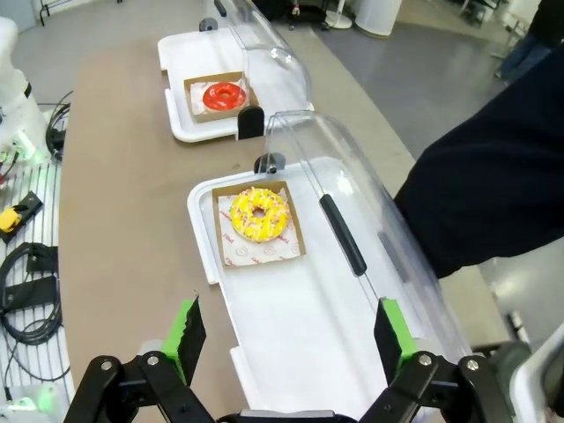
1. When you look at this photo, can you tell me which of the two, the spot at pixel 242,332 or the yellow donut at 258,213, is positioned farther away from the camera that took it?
the yellow donut at 258,213
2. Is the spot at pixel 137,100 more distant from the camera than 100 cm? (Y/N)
N
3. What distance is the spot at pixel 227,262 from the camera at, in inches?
18.9 in
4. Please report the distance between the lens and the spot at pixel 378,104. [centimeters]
219.4 cm
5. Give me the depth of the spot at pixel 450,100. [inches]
95.8 in
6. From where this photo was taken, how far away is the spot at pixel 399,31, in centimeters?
304.5 cm
